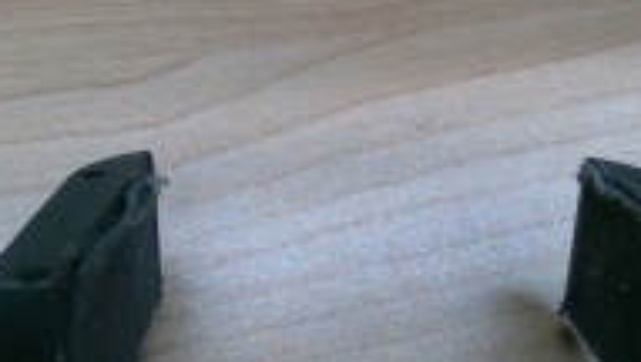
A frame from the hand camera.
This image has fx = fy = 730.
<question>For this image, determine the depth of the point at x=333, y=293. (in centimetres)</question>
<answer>roughly 11.0 centimetres</answer>
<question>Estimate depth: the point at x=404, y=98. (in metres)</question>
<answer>roughly 0.129 metres</answer>
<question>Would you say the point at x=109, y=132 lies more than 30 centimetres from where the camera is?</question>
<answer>no</answer>
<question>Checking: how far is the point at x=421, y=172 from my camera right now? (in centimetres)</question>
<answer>roughly 12.1 centimetres</answer>
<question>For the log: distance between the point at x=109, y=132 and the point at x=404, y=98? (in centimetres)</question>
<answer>roughly 5.1 centimetres</answer>
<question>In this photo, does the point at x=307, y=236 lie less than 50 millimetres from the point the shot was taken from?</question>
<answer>no</answer>
